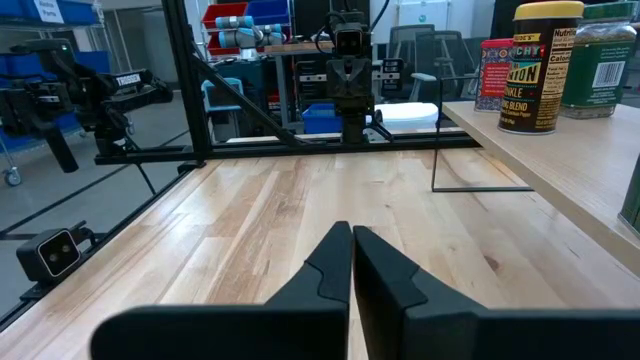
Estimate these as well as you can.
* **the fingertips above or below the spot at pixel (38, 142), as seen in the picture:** below
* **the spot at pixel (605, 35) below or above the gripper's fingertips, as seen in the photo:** above
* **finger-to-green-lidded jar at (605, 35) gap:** 36.2 cm
